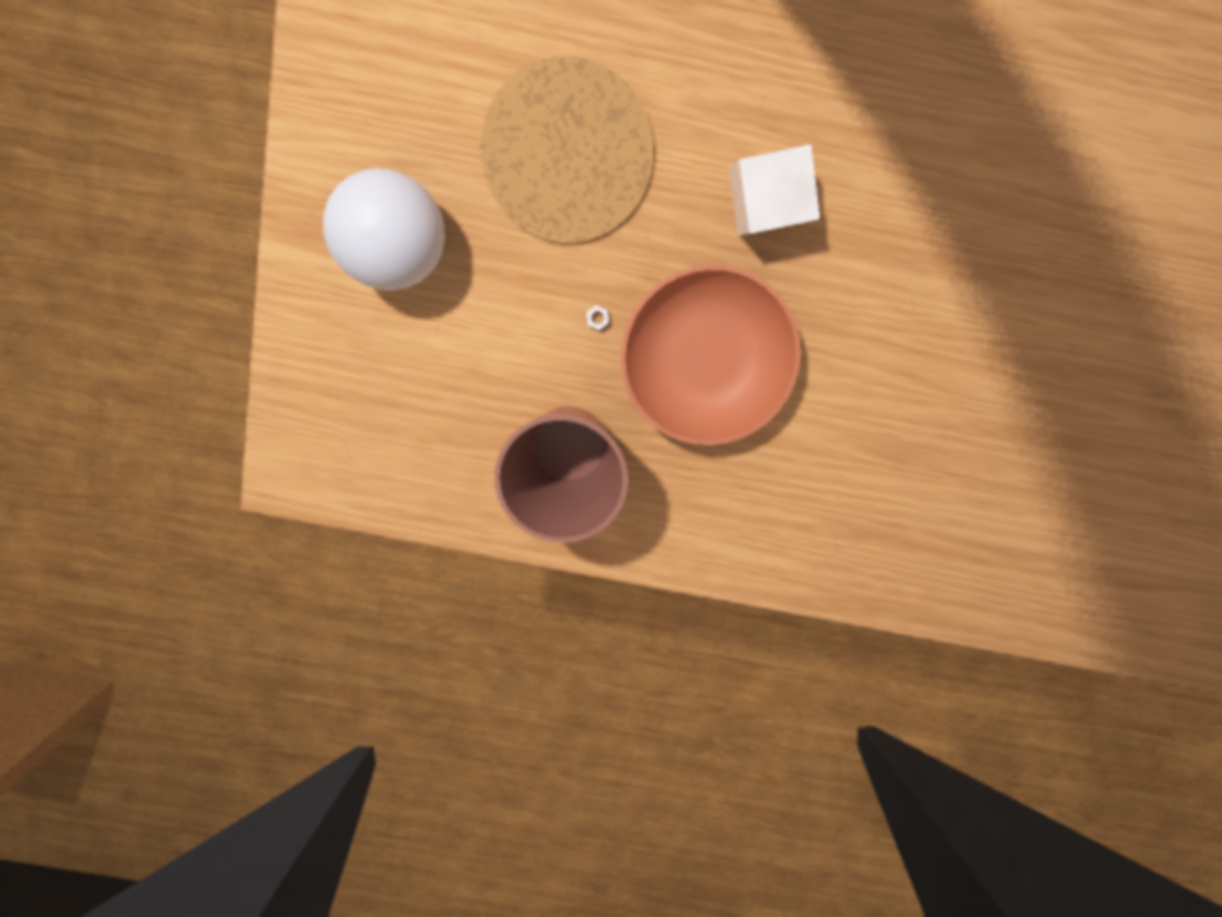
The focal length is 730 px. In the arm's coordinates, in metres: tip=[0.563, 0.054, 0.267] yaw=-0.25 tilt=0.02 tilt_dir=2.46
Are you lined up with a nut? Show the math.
Nut: at (592, 323)
Where the gripper would land: (612, 392)
Error right in the picture ≈ -0.012 m
Error up in the picture ≈ 0.046 m
Picture right, in the arm's axes = (cos(yaw), sin(yaw)) = (cos(-0.25), sin(-0.25)) = (0.969, -0.247)
Picture up, in the arm's axes = (-sin(yaw), cos(yaw)) = (0.247, 0.969)
Move = error right × picture right + error up × picture up = -0.012 × (0.969, -0.247) + 0.046 × (0.247, 0.969) = (0.000, 0.048) m
Goal = tip + move = (0.563, 0.054) + (0.000, 0.048) = (0.563, 0.102) m
Length of the move = √(0.000² + 0.048²) = 0.048 m
Lined up (within 0.02 m)? 0.048 ≥ 0.02, so no
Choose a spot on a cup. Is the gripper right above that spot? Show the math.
Cup: at (562, 476)
Where the gripper would land: (612, 392)
Error right in the picture ≈ -0.035 m
Error up in the picture ≈ -0.055 m
Picture right, in the arm's axes = (cos(yaw), sin(yaw)) = (cos(-0.25), sin(-0.25)) = (0.969, -0.247)
Picture up, in the arm's axes = (-sin(yaw), cos(yaw)) = (0.247, 0.969)
Move = error right × picture right + error up × picture up = -0.035 × (0.969, -0.247) + (-0.055) × (0.247, 0.969) = (-0.048, -0.045) m
Goal = tip + move = (0.563, 0.054) + (-0.048, -0.045) = (0.515, 0.009) m
Length of the move = √((-0.048)² + (-0.045)²) = 0.066 m
Lined up (within 0.02 m)? 0.066 ≥ 0.02, so no
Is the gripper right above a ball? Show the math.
Ball: at (384, 230)
Where the gripper would land: (612, 392)
Error right in the picture ≈ -0.119 m
Error up in the picture ≈ 0.104 m
Picture right, in the arm's axes = (cos(yaw), sin(yaw)) = (cos(-0.25), sin(-0.25)) = (0.969, -0.247)
Picture up, in the arm's axes = (-sin(yaw), cos(yaw)) = (0.247, 0.969)
Move = error right × picture right + error up × picture up = -0.119 × (0.969, -0.247) + 0.104 × (0.247, 0.969) = (-0.090, 0.130) m
Goal = tip + move = (0.563, 0.054) + (-0.090, 0.130) = (0.473, 0.184) m
Length of the move = √((-0.090)² + 0.130²) = 0.158 m
Lined up (within 0.02 m)? 0.158 ≥ 0.02, so no
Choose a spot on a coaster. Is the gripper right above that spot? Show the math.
Coaster: at (568, 149)
Where the gripper would land: (612, 392)
Error right in the picture ≈ -0.023 m
Error up in the picture ≈ 0.149 m
Picture right, in the arm's axes = (cos(yaw), sin(yaw)) = (cos(-0.25), sin(-0.25)) = (0.969, -0.247)
Picture up, in the arm's axes = (-sin(yaw), cos(yaw)) = (0.247, 0.969)
Move = error right × picture right + error up × picture up = -0.023 × (0.969, -0.247) + 0.149 × (0.247, 0.969) = (0.015, 0.150) m
Goal = tip + move = (0.563, 0.054) + (0.015, 0.150) = (0.578, 0.204) m
Length of the move = √(0.015² + 0.150²) = 0.151 m
Lined up (within 0.02 m)? 0.151 ≥ 0.02, so no
